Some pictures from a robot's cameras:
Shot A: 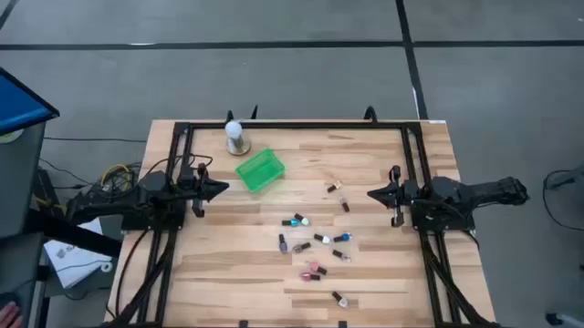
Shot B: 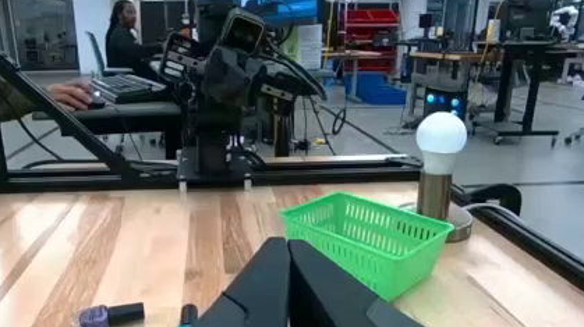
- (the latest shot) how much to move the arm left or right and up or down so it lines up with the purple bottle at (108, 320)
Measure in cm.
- You'd go 12.9 cm to the left and 20.0 cm down.
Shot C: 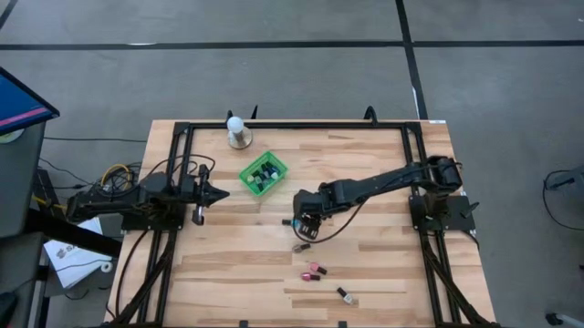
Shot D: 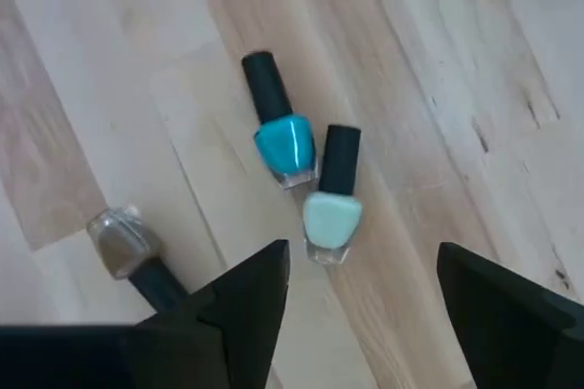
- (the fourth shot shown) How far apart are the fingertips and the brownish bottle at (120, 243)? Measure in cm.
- About 12.1 cm from the brownish bottle at (120, 243).
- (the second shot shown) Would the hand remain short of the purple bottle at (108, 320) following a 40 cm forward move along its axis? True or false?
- False
